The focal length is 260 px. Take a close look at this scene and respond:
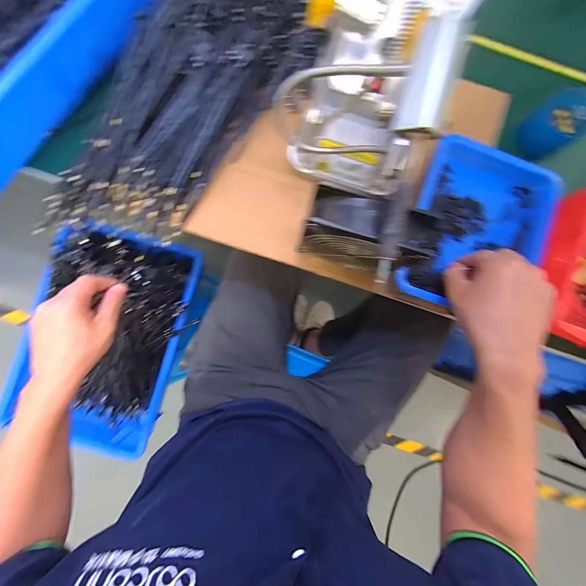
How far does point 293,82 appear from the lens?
9.51 inches

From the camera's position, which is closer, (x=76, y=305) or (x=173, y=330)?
(x=76, y=305)

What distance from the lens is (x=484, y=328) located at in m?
0.26

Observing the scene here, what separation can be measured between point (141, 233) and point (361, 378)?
1.331 feet

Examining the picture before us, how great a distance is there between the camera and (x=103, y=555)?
18.0cm

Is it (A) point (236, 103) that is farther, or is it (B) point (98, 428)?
(B) point (98, 428)

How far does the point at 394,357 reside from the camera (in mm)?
502

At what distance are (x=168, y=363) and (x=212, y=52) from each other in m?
0.51

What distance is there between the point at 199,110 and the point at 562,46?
631 millimetres

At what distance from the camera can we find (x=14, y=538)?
0.802ft

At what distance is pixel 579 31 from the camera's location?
1.419ft

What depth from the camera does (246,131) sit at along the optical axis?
1.136 feet

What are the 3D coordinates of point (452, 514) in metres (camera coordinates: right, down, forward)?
(0.190, 0.265, 0.313)

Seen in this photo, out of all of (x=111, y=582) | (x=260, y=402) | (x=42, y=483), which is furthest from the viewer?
(x=260, y=402)

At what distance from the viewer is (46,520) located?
10.80 inches

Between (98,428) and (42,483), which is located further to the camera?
(98,428)

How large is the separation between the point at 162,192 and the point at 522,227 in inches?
19.04

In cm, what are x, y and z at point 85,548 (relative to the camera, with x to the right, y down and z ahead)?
(-14.8, 18.2, 18.6)

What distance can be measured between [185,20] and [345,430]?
24.05 inches

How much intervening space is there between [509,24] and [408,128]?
62.8 cm

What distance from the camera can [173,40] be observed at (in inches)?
12.19

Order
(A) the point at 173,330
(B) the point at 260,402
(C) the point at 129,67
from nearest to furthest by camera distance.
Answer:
(C) the point at 129,67 → (B) the point at 260,402 → (A) the point at 173,330

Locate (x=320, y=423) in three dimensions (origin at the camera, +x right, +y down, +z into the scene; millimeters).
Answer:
(49, 228, 456)
